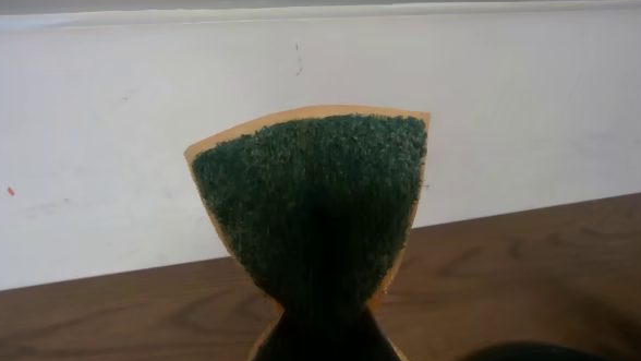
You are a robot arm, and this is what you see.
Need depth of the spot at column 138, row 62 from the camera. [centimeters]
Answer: 38.3
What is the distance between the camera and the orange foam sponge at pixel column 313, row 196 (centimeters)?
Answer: 8.1
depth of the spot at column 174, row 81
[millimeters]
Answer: 401
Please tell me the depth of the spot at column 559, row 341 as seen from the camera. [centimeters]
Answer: 45.7
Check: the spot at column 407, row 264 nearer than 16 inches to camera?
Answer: no
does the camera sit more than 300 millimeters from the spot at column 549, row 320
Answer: yes
